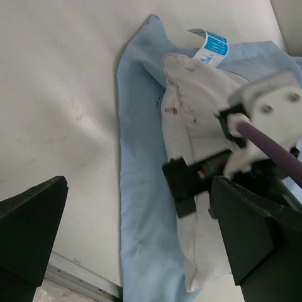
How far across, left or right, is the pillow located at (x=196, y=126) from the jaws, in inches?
right: 2.7
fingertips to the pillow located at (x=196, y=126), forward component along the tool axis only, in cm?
14.7
